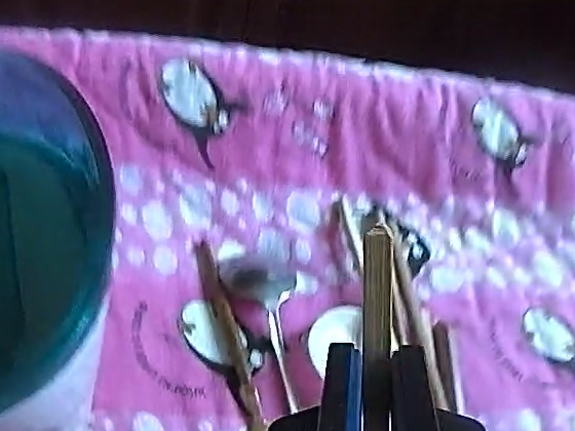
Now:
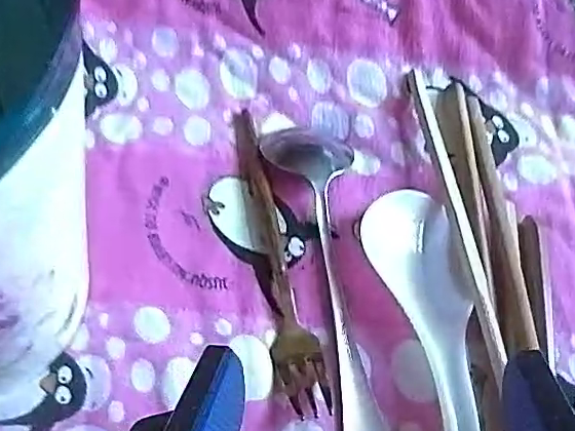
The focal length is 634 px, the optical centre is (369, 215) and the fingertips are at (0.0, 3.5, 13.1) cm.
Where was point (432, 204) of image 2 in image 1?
[362, 317]
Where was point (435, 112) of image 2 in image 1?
[360, 234]
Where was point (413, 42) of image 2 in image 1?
[340, 174]
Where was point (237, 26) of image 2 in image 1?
[192, 163]
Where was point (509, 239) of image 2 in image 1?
[425, 341]
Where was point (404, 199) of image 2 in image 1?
[340, 315]
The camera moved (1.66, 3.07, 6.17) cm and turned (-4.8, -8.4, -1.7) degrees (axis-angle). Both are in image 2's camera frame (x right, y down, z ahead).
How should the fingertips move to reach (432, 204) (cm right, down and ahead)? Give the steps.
Match in image 1: (362, 317)
Lens distortion: small
Corrected for the turn = (362, 317) rotated by (4.8, 8.4, 1.7) degrees = (453, 265)
Disparity in y = 265 - 204 = 61 px
Pixels from centre = 265 - 215 = 50 px
Depth = (focal length * move down - pixels from centre * move ahead) / disparity = (634 * 3.07 - 50 * 6.17) / 61 = (1946.38 - 308.5) / 61 = 1637.88 / 61 = 26.9 cm
Right of the camera = (x - centre x) * depth / focal length = (432 - 369) * 26.9 / 634 = 2.7 cm
Down from the camera = (y - centre y) * depth / focal length = (204 - 215) * 26.9 / 634 = -0.5 cm
From the fingertips = (right, down, depth) - fingertips = (2.7, -0.5, 26.9) - (0.0, 3.5, 13.1) = (2.7, -4.0, 13.8) cm
Is that point where the fingertips would close? no
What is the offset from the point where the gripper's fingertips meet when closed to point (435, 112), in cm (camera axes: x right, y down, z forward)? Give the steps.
Match in image 1: (360, 234)
Lens distortion: small
Corrected for the turn = (360, 234) rotated by (4.8, 8.4, 1.7) degrees = (454, 182)
Disparity in y = 182 - 112 = 70 px
Pixels from centre = 182 - 215 = -33 px
Depth = (focal length * move down - pixels from centre * move ahead) / disparity = (634 * 3.07 - (-33) * 6.17) / 70 = (1946.38 - (-203.61)) / 70 = 2149.99 / 70 = 30.7 cm
Right of the camera = (x - centre x) * depth / focal length = (435 - 369) * 30.7 / 634 = 3.2 cm
Down from the camera = (y - centre y) * depth / focal length = (112 - 215) * 30.7 / 634 = -5.0 cm
From the fingertips = (right, down, depth) - fingertips = (3.2, -5.0, 30.7) - (0.0, 3.5, 13.1) = (3.2, -8.5, 17.6) cm
Is that point where the fingertips would close? no
